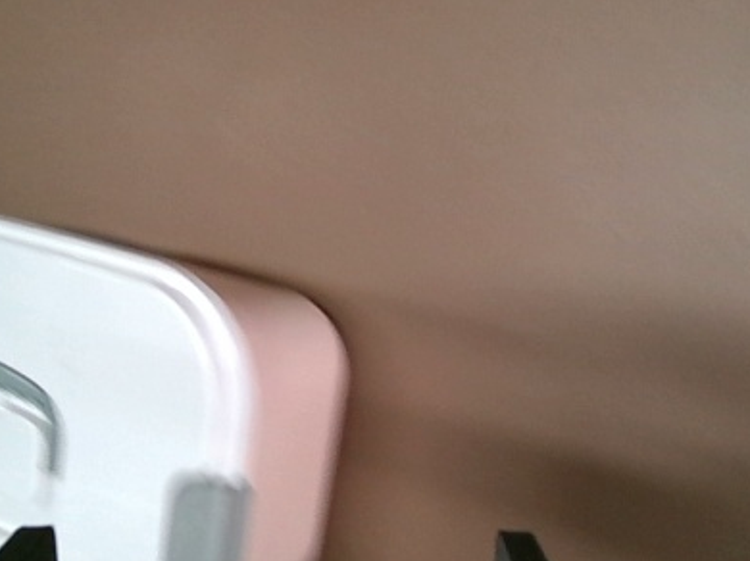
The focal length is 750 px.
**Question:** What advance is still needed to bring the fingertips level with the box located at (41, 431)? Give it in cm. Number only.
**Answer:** 21.8

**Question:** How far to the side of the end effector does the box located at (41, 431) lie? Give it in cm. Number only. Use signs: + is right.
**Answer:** -13.9

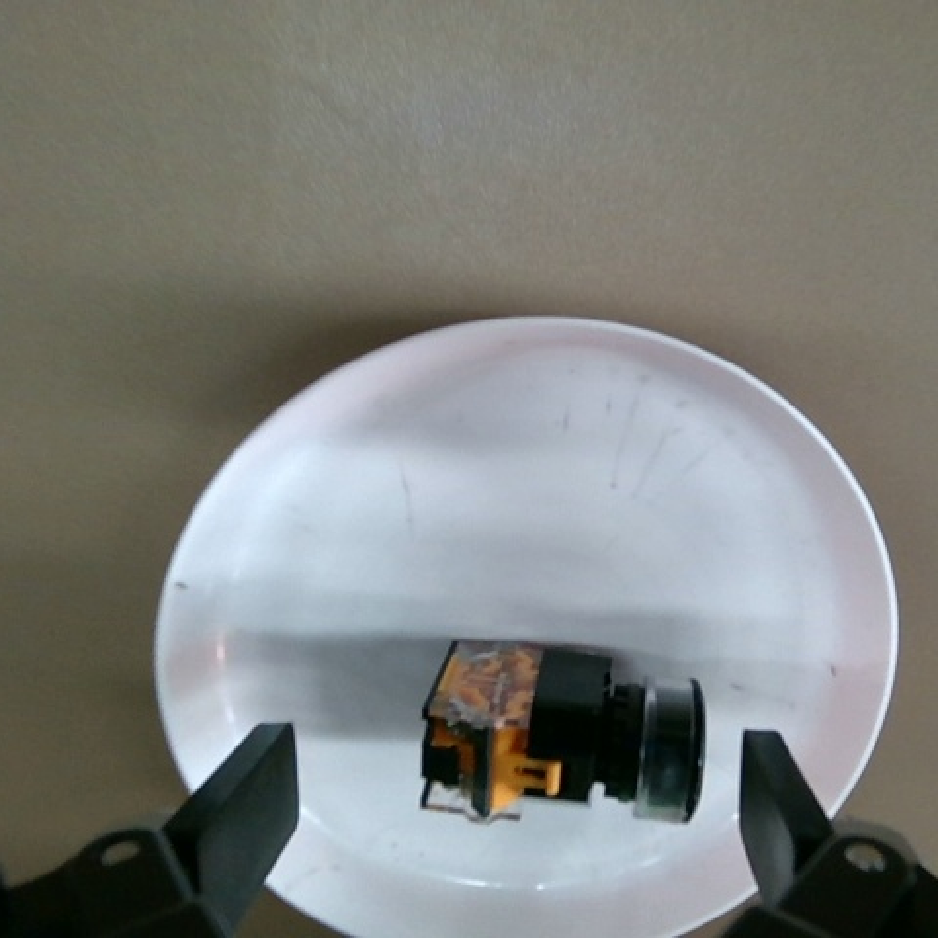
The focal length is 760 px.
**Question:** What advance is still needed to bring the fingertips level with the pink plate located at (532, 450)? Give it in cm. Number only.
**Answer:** 3.2

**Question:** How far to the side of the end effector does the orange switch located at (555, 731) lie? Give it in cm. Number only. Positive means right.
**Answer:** +0.6

